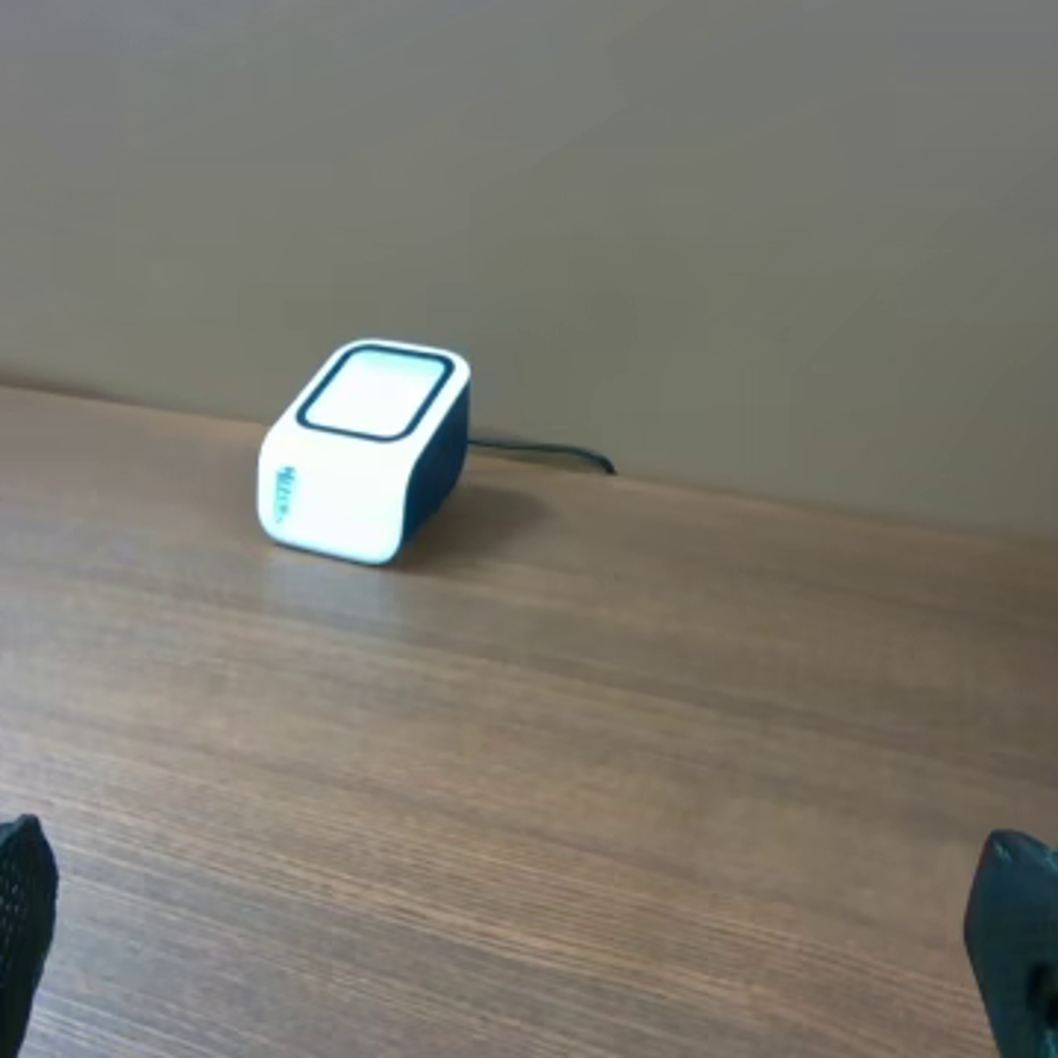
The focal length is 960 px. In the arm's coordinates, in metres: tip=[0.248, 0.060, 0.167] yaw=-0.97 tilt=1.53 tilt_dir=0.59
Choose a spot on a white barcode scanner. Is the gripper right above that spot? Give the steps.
White barcode scanner: at (365, 442)
Going straight down, the gripper lands: below the image
Gap right in the image: about -0.073 m
Gap up in the image: about 0.401 m
Image right, in the arm's axes = (cos(yaw), sin(yaw)) = (cos(-0.97), sin(-0.97)) = (0.565, -0.825)
Image up, in the arm's axes = (-sin(yaw), cos(yaw)) = (0.825, 0.565)
Move = gap right * image right + gap up * image up = -0.073 * (0.565, -0.825) + 0.401 * (0.825, 0.565) = (0.290, 0.287) m
Target = tip + move = (0.248, 0.060) + (0.290, 0.287) = (0.538, 0.347) m
Length of the move = sqrt(0.290^2 + 0.287^2) = 0.408 m
Lined up (within 0.02 m)? 0.408 >= 0.02, so no
